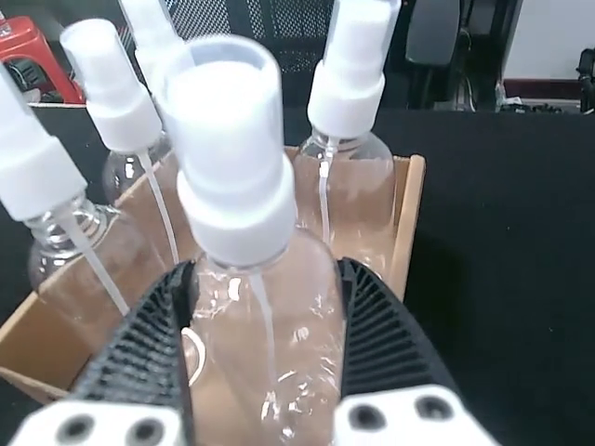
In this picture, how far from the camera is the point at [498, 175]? The camera is separated from the point at [498, 175] by 272 millimeters.
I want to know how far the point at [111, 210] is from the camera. The point at [111, 210] is at a depth of 152 millimeters.
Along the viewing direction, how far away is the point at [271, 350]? The picture puts the point at [271, 350] at a depth of 116 millimeters.
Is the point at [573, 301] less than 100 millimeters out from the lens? Nope.
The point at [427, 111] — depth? The z-distance from the camera to the point at [427, 111] is 333 millimeters.
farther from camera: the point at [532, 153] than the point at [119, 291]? Yep.
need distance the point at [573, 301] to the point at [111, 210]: The point at [111, 210] lies at a distance from the point at [573, 301] of about 210 millimeters.
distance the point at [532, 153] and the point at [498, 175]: The real-world distance between the point at [532, 153] and the point at [498, 175] is approximately 32 millimeters.
